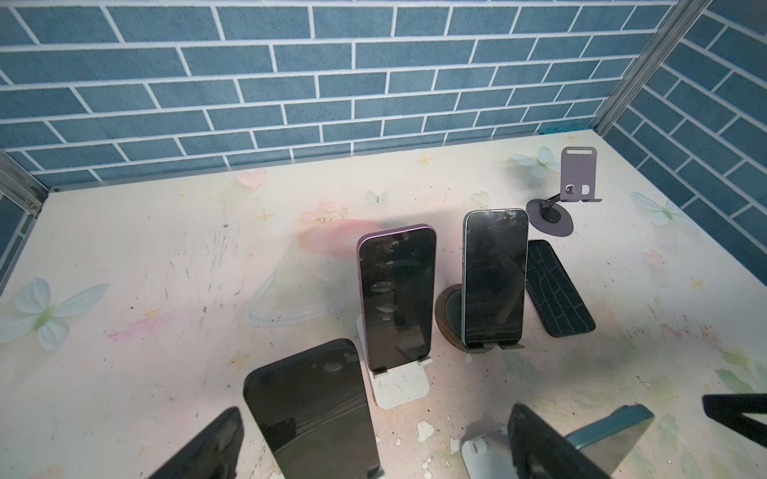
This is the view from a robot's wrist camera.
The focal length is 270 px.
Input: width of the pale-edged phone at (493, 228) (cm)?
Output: About 7.2 cm.
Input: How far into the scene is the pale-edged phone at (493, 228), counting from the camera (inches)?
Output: Around 11.3 in.
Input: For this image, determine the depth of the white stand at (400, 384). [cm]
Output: Estimated at 31.4 cm.
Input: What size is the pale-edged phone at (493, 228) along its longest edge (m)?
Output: Around 0.143 m, longest side.
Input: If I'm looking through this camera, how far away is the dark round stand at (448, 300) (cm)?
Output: Around 37.1 cm.
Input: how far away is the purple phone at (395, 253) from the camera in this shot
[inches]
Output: Somewhere near 9.0 in.
